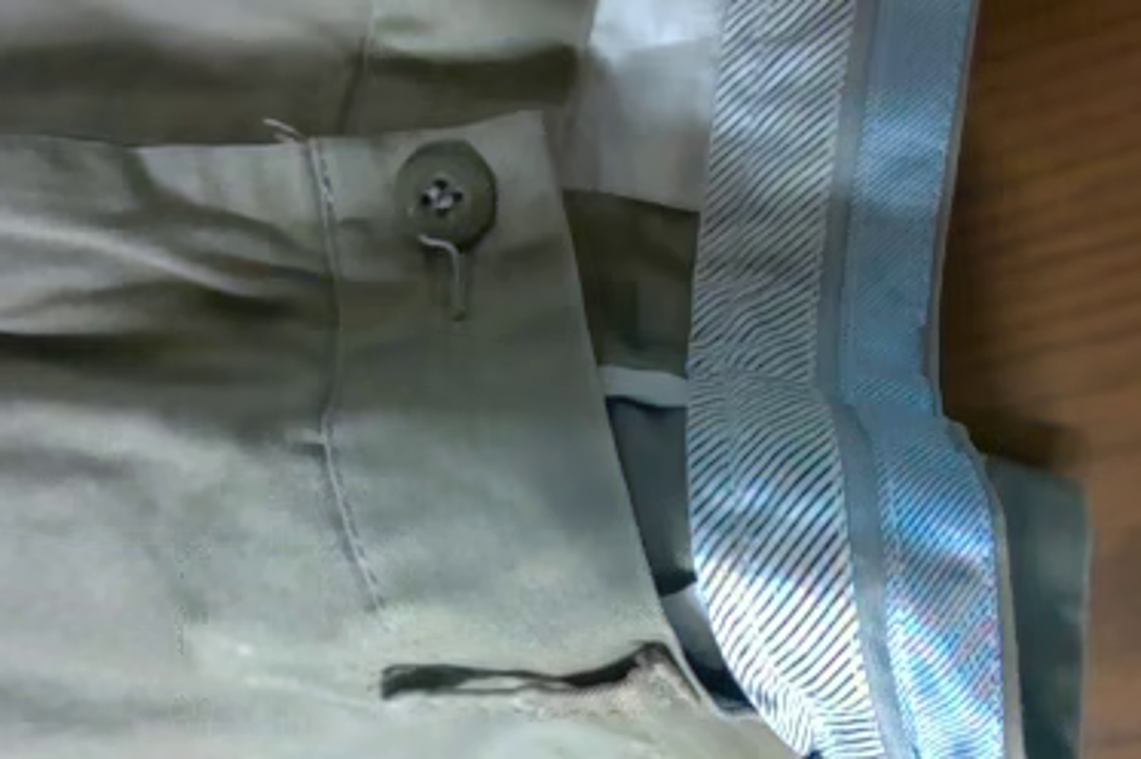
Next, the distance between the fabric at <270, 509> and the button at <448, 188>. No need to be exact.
3 inches

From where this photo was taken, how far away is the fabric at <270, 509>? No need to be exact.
7 inches

